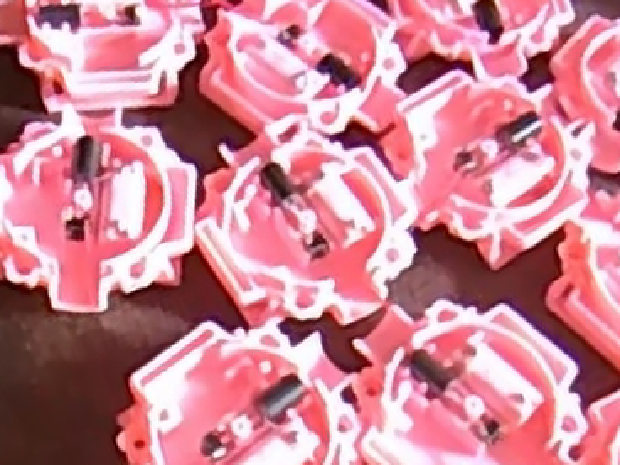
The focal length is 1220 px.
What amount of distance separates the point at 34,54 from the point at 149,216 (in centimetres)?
5.9

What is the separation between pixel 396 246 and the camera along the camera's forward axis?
30.3cm

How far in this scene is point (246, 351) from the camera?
282mm

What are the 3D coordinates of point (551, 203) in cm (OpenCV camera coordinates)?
(6.2, -0.8, 31.4)

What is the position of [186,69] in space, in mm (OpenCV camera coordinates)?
(-34, -44, 332)

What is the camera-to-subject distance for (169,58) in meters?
0.327

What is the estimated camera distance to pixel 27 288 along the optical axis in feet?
0.950

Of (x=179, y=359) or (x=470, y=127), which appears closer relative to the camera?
(x=179, y=359)

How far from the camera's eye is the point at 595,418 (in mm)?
285

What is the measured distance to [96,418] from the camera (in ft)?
0.921

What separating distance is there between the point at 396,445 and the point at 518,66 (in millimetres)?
123

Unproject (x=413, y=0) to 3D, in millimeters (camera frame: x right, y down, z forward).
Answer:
(29, -66, 346)

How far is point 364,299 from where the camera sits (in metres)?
0.298

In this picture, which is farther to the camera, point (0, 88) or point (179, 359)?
point (0, 88)

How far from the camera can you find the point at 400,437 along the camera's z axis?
281 millimetres

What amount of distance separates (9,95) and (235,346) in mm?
100

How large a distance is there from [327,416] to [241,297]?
36 millimetres

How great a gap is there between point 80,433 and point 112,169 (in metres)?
0.066

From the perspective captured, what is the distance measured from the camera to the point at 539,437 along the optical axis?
0.280m

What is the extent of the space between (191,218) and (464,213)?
6.9 cm

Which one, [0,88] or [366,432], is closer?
[366,432]
